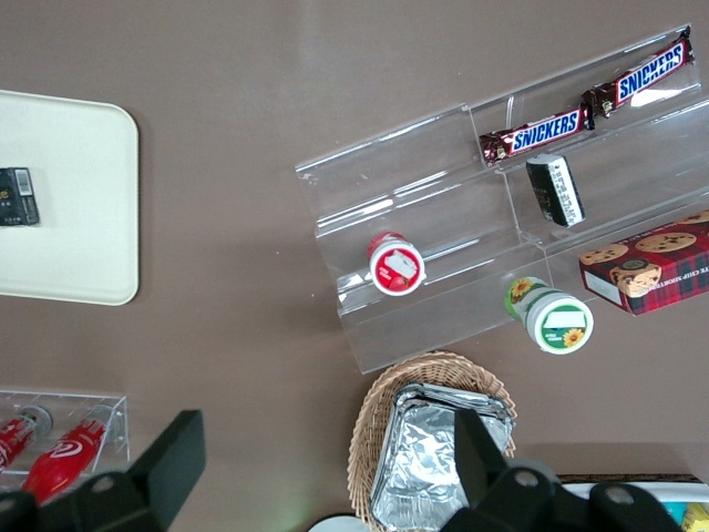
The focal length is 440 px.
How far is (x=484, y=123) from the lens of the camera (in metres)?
0.555

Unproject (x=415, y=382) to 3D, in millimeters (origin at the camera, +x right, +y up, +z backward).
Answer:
(75, -165, -602)

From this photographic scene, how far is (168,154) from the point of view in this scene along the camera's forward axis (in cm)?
55.8

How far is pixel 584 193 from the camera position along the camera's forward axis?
0.574 metres

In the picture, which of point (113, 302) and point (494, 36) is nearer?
point (494, 36)

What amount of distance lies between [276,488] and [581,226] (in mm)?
576

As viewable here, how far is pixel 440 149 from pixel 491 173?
74 mm

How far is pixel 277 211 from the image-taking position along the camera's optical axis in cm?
57.8

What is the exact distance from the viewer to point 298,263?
1.959 ft

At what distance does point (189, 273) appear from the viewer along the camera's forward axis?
59.6 centimetres

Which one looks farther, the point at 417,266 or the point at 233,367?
the point at 233,367

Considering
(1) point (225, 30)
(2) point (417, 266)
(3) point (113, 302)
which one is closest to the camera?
(2) point (417, 266)

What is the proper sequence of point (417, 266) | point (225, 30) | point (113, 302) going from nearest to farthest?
point (417, 266) < point (225, 30) < point (113, 302)

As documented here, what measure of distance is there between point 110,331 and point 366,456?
15.70 inches

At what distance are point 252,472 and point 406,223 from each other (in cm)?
44.4

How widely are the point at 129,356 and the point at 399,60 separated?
0.541m

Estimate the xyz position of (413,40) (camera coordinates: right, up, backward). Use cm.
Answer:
(6.3, 26.8, -53.1)

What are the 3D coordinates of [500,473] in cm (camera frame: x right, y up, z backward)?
(3.3, -5.0, -10.4)

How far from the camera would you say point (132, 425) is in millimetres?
653

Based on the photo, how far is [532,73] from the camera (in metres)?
0.544

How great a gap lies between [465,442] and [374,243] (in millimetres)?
365

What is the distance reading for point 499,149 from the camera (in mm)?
506
